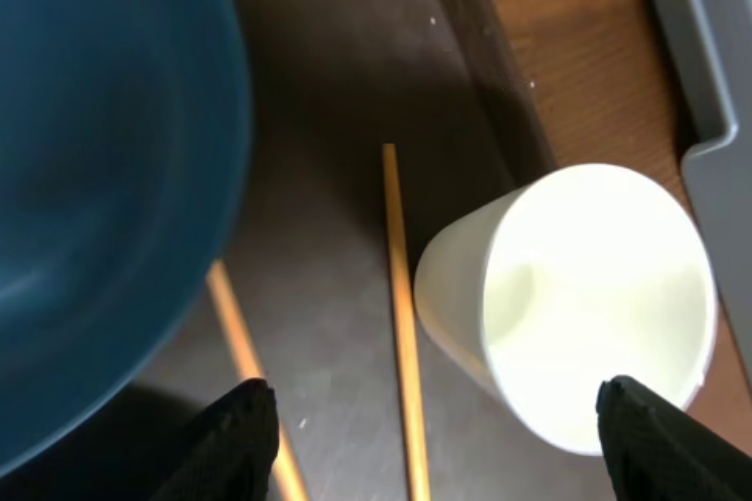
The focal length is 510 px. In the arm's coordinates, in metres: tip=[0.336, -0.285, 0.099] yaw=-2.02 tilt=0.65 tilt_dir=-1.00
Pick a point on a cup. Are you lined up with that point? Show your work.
Cup: at (564, 286)
Spot straight below the gripper: (331, 336)
Offset right in the image ~ 0.079 m
Offset up in the image ~ 0.019 m
Image right, in the arm's axes = (cos(yaw), sin(yaw)) = (cos(-2.02), sin(-2.02)) = (-0.434, -0.901)
Image up, in the arm's axes = (-sin(yaw), cos(yaw)) = (0.901, -0.434)
Move = offset right * image right + offset up * image up = 0.079 * (-0.434, -0.901) + 0.019 * (0.901, -0.434) = (-0.017, -0.079) m
Goal = tip + move = (0.336, -0.285) + (-0.017, -0.079) = (0.319, -0.364) m
Distance to move = sqrt((-0.017)**2 + (-0.079)**2) = 0.081 m
Lined up (within 0.02 m)? 0.081 >= 0.02, so no
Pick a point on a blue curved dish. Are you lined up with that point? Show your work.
Blue curved dish: at (92, 81)
Spot straight below the gripper: (331, 336)
Offset right in the image ~ -0.081 m
Offset up in the image ~ 0.084 m
Image right, in the arm's axes = (cos(yaw), sin(yaw)) = (cos(-2.02), sin(-2.02)) = (-0.434, -0.901)
Image up, in the arm's axes = (-sin(yaw), cos(yaw)) = (0.901, -0.434)
Move = offset right * image right + offset up * image up = -0.081 * (-0.434, -0.901) + 0.084 * (0.901, -0.434) = (0.111, 0.037) m
Goal = tip + move = (0.336, -0.285) + (0.111, 0.037) = (0.447, -0.248) m
Distance to move = sqrt(0.111**2 + 0.037**2) = 0.117 m
Lined up (within 0.02 m)? 0.117 >= 0.02, so no
